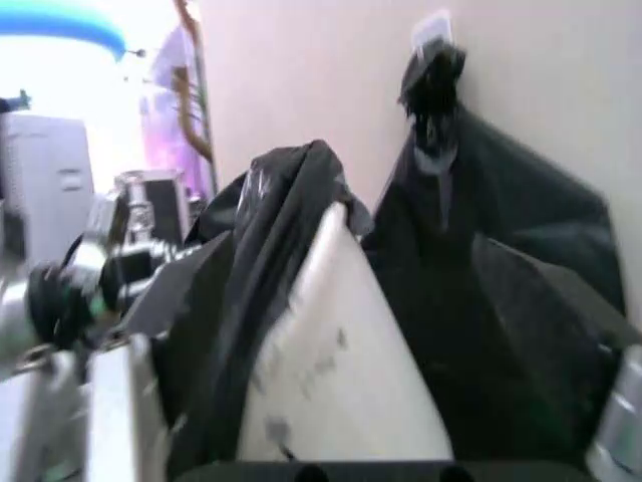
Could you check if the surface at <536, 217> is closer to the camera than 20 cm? nope
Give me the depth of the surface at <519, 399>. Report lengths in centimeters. around 34 cm
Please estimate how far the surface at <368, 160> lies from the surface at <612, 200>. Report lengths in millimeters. around 281 mm
